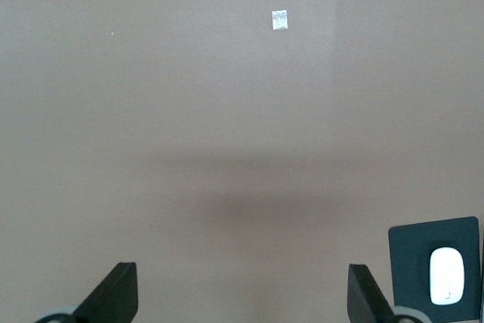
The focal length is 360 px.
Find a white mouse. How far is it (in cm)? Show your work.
Position in the image: (446, 267)
Endpoints: (429, 276), (464, 276)
Size in pixels = 464 - 429 = 35 px
True size ≈ 6.1 cm
Distance from the camera = focal length · true size / size in pixels = 360 · 6.1 / 35 = 62.7 cm
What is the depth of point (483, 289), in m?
0.652
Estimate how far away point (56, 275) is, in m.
0.670
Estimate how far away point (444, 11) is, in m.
0.575
